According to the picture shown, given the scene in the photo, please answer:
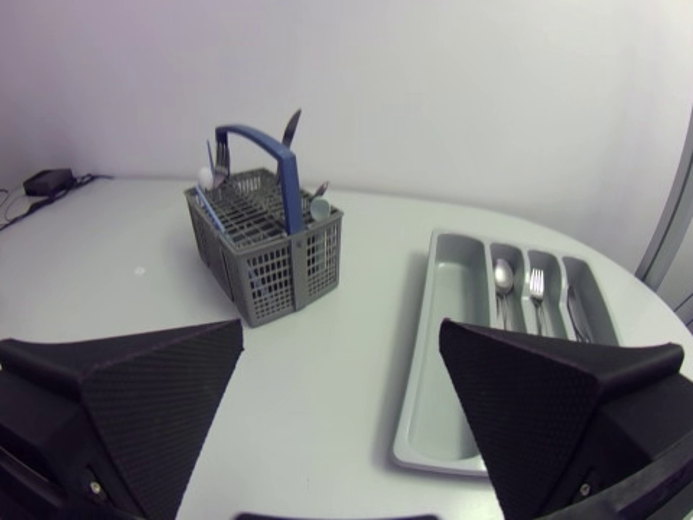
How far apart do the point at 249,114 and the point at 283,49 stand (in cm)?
17.4

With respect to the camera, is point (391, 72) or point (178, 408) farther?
point (391, 72)

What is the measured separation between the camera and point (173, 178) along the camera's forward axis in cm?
81.1

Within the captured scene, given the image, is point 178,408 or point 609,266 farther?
point 609,266

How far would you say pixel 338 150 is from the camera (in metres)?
0.708

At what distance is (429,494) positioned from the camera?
0.771ft

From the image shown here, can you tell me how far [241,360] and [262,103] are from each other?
56.5cm

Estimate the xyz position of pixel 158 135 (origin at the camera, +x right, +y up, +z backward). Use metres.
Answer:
(-0.514, 0.334, -0.741)

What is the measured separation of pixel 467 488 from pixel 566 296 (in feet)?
1.033

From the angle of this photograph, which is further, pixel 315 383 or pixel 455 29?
pixel 455 29

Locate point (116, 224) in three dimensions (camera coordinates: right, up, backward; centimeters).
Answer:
(-51.8, 7.3, -60.5)

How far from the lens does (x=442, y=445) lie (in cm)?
27.6

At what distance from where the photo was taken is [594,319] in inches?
14.95

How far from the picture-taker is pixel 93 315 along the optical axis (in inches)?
15.13

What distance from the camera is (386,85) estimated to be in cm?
60.6

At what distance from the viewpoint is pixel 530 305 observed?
40.9 cm

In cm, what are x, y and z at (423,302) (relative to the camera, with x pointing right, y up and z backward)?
(9.0, -5.0, -37.5)

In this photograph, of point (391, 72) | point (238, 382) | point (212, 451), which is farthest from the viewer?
point (391, 72)

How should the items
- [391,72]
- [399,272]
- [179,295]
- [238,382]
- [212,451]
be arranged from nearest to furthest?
[212,451]
[238,382]
[179,295]
[399,272]
[391,72]

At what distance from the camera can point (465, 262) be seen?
506 millimetres

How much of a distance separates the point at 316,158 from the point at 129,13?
2.225 ft

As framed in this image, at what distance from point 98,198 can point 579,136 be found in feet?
4.087

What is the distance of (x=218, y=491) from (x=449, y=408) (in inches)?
9.63
